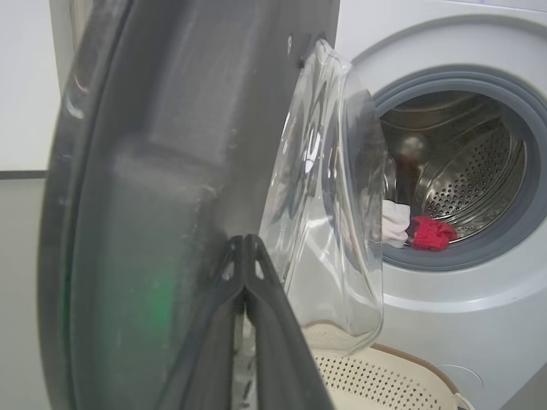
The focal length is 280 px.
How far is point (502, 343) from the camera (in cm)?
48.4
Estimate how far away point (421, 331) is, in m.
0.54
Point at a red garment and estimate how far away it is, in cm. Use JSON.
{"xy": [436, 234], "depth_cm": 54.0}
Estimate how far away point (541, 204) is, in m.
0.40
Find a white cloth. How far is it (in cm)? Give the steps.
Pixel: (395, 211)
Opposite edges: (393, 246), (396, 203)
Span in the image = sqrt((396 - 393)**2 + (246 - 203)**2) = 43 px
True span ~ 8.9 cm
Depth = focal length * true span / span in the image = 280 * 8.9 / 43 = 58.0 cm
